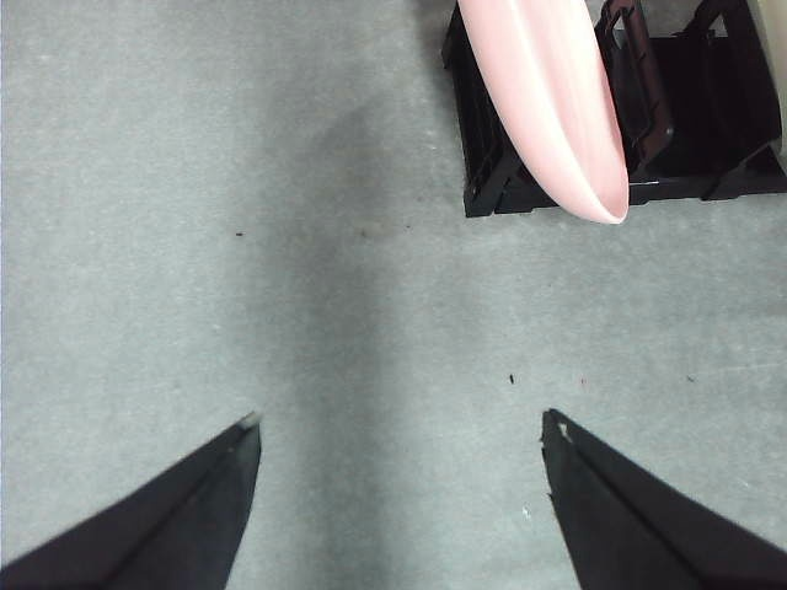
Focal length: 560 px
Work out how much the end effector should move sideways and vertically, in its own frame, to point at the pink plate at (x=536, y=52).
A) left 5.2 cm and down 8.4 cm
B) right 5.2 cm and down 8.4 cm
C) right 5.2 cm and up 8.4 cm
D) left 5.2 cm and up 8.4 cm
C)
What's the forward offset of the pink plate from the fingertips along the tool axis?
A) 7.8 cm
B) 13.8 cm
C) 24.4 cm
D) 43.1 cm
B)
